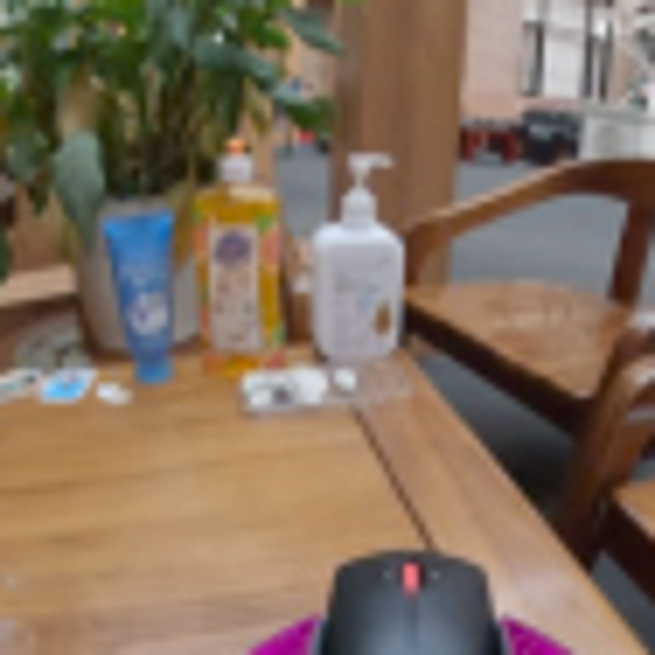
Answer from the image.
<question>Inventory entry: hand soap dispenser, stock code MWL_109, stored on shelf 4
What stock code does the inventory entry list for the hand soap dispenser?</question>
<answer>MWL_109</answer>
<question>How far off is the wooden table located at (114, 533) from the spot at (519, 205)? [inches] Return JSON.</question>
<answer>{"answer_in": 50}</answer>
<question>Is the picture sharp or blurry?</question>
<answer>Blurry</answer>
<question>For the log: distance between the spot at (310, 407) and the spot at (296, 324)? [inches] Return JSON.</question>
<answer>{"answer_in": 17}</answer>
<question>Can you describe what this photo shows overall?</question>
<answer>A wooden table holds a blue tube, a bottle of amber liquid, a white pump bottle and some small items, with a leafy potted plant behind them. A dark computer mouse with a red wheel sits at the near edge on something magenta. Wooden chairs stand to the right, on a grey floor.</answer>
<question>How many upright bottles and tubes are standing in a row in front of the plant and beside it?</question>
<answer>Three</answer>
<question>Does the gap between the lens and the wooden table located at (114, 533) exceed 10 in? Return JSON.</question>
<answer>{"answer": true}</answer>
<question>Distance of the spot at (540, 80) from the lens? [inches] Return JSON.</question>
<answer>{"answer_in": 244}</answer>
